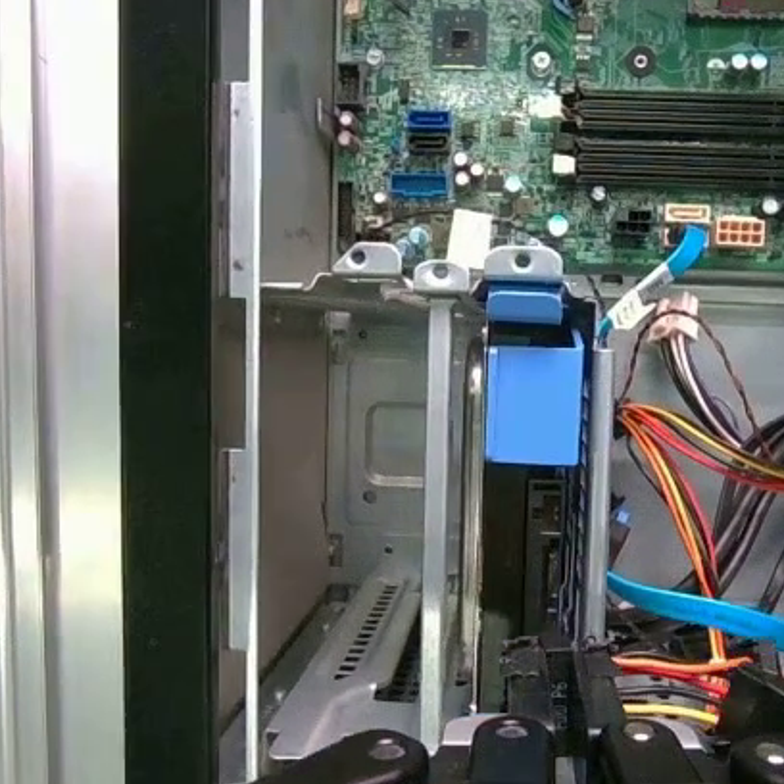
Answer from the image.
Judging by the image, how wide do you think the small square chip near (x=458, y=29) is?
0.8in
